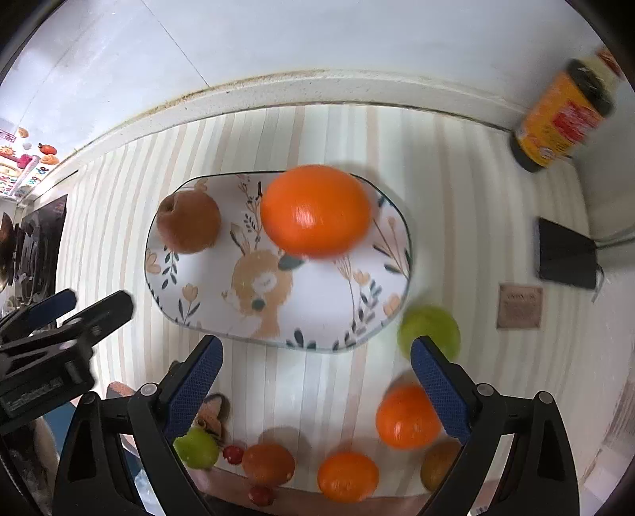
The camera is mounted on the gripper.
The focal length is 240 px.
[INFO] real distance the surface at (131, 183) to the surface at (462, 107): 0.48 meters.
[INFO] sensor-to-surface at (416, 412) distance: 0.17 meters.
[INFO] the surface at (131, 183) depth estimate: 0.29 meters.
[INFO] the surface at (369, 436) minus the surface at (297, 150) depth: -0.04 meters.
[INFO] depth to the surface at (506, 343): 0.20 meters.
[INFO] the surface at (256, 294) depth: 0.23 meters.
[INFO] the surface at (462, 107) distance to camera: 0.21 meters.
